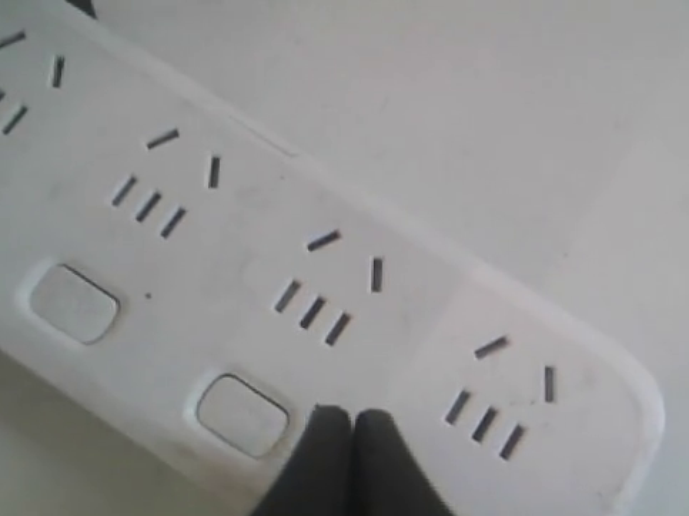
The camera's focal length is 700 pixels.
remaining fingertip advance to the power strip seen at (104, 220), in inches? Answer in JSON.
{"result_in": 1.6}

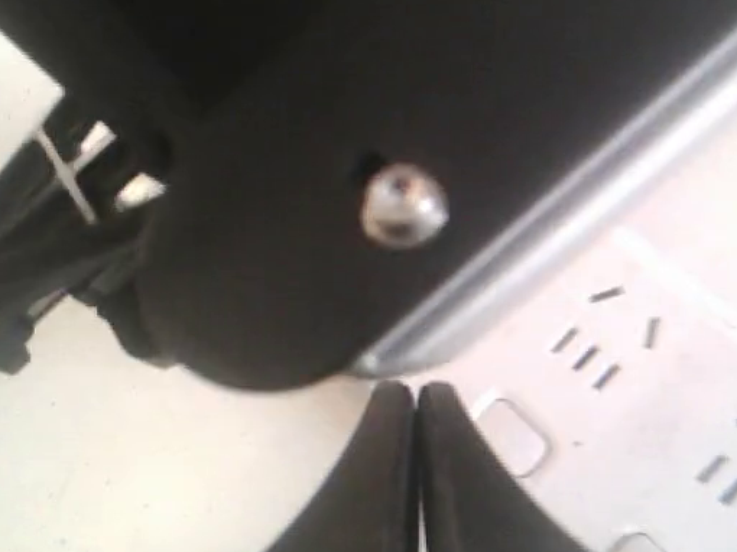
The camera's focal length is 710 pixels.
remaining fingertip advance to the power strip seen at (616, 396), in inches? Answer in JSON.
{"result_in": 2.5}

